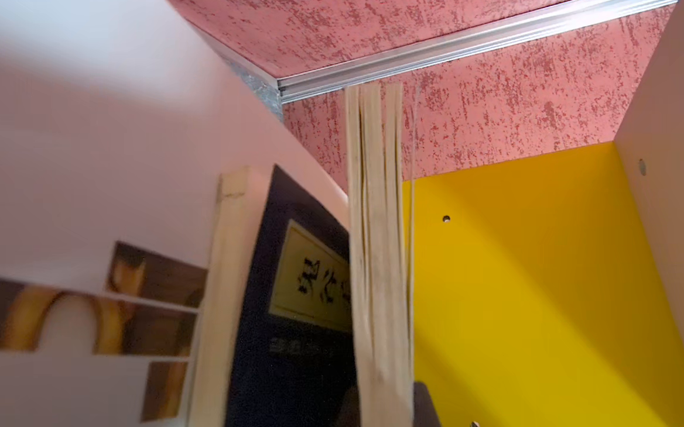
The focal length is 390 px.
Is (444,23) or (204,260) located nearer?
(204,260)

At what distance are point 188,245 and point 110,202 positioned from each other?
0.026m

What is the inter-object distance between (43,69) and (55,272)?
0.039 metres

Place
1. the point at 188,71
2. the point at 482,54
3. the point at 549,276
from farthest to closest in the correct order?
the point at 482,54, the point at 549,276, the point at 188,71

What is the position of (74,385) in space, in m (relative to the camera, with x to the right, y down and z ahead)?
(-0.052, 0.032, 0.088)

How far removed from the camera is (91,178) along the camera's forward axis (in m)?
0.094

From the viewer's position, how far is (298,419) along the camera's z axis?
14.5cm

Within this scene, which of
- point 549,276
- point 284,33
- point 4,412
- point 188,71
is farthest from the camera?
point 284,33

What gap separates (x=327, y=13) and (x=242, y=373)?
1.642ft

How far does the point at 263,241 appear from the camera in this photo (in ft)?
0.441

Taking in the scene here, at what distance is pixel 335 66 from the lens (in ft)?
2.295

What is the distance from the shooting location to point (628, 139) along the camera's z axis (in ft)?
0.774

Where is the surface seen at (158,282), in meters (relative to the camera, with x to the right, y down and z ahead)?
(-0.046, 0.016, 0.109)

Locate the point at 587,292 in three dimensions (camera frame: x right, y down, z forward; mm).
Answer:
(155, 46, 236)

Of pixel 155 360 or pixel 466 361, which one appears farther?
pixel 466 361

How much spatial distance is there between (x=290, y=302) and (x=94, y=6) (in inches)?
3.86

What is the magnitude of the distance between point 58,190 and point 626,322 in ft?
0.898

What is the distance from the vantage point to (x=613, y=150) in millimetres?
256

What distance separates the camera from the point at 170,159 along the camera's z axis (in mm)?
117

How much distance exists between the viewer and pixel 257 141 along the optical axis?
163mm

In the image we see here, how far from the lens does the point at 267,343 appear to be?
13.2 centimetres

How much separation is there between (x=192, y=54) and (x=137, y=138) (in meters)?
0.039

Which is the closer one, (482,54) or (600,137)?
(600,137)
